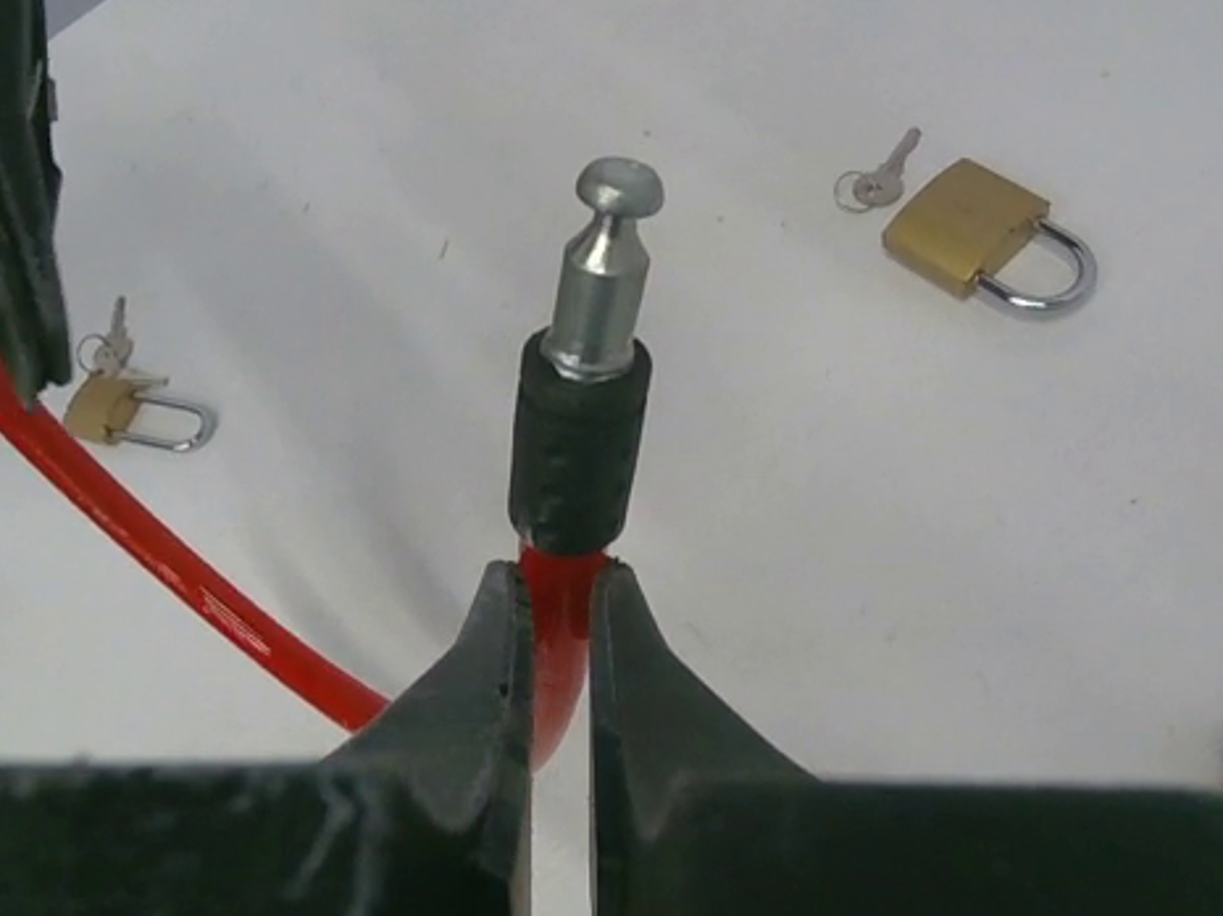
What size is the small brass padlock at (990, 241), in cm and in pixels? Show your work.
Physical span ≈ 7.2 cm
Endpoints: (912, 197), (1086, 296)
Span in pixels = √((1086 − 912)² + (296 − 197)²) = 200 px
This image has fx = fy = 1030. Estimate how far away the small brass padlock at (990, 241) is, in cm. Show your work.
Depth = focal length × physical span ÷ span in pixels = 1030 × 7.2 ÷ 200 = 37.1 cm
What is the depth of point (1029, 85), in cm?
42.2
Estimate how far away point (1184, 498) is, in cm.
32.4
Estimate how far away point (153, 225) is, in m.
0.531
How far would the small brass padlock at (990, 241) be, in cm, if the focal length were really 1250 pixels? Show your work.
Depth = focal length × physical span ÷ span in pixels = 1250 × 7.2 ÷ 200 = 45.0 cm
